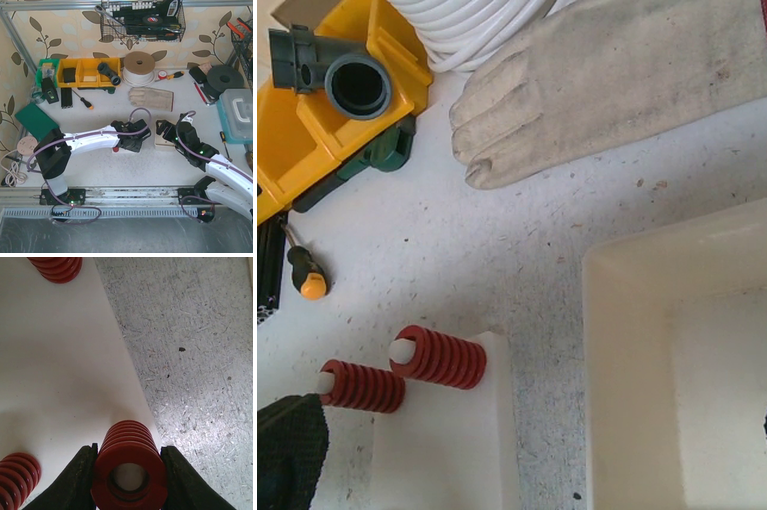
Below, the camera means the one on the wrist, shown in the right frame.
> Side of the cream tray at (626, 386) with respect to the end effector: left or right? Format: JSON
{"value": "right"}
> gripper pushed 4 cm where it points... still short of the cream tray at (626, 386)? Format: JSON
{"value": true}
